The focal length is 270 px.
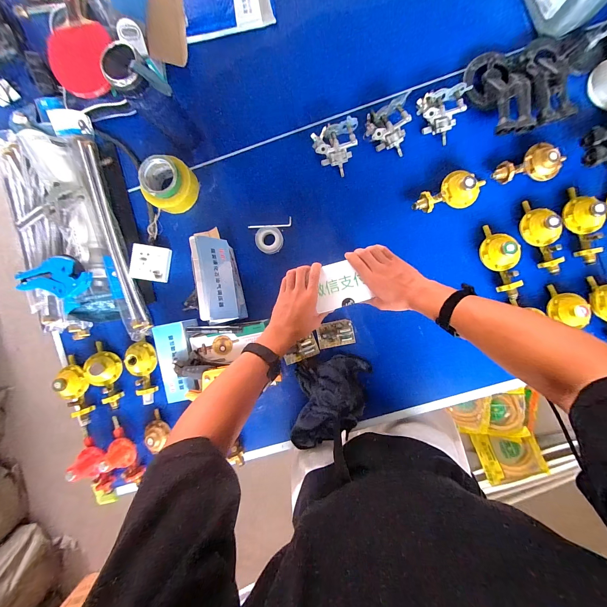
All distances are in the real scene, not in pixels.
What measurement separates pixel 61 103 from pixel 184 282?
49.8cm

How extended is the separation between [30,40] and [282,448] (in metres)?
1.17

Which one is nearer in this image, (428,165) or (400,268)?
(400,268)

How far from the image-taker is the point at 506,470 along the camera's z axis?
1.22m

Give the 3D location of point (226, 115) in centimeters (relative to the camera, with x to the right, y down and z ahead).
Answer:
(-18.8, -45.9, 65.5)

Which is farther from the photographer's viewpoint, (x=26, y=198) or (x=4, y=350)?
(x=4, y=350)

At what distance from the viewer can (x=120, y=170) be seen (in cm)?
66.7

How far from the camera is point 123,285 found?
65.0cm

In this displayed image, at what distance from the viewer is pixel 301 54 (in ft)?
2.12

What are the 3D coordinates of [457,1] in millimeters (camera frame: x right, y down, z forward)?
(362, -711, 632)

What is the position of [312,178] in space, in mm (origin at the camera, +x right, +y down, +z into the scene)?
(22, -302, 650)

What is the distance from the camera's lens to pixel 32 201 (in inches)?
25.20

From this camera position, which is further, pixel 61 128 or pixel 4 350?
pixel 4 350

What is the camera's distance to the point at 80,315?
24.86 inches

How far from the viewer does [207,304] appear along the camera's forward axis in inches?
21.14

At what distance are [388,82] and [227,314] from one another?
2.360 ft

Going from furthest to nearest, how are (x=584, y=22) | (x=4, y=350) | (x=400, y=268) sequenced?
(x=4, y=350) > (x=584, y=22) > (x=400, y=268)

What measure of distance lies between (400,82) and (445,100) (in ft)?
0.58

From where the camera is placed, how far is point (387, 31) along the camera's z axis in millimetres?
654

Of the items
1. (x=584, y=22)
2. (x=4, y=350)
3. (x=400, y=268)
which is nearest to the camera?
(x=400, y=268)

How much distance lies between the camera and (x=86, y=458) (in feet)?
2.15

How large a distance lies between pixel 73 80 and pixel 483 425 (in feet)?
5.90

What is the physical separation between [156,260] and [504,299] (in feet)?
2.73
